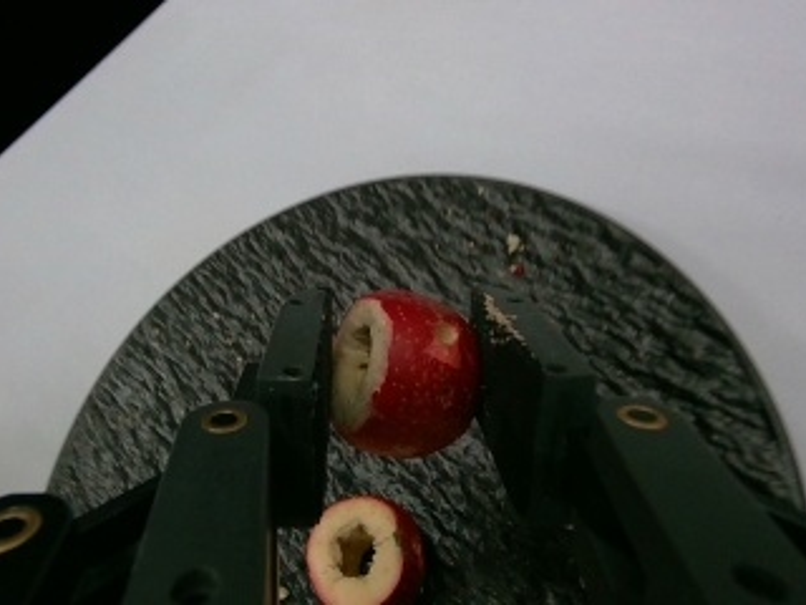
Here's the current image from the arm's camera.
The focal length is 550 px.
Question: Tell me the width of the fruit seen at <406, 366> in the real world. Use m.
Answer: approx. 0.025 m

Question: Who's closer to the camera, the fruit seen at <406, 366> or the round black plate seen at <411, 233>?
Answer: the fruit

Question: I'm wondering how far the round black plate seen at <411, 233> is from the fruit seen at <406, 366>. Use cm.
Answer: approx. 10.5 cm

